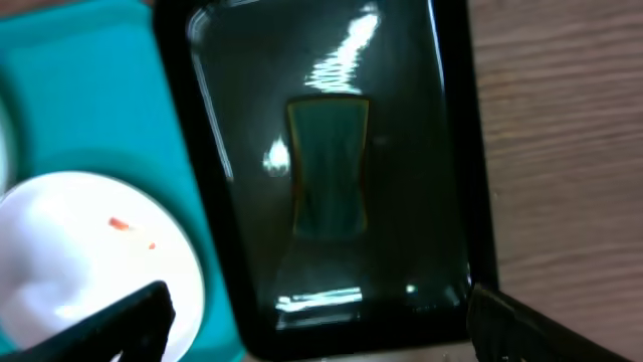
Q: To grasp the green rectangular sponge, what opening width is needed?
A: 4.9cm
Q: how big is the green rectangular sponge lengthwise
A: 10.6cm
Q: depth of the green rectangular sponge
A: 24.0cm
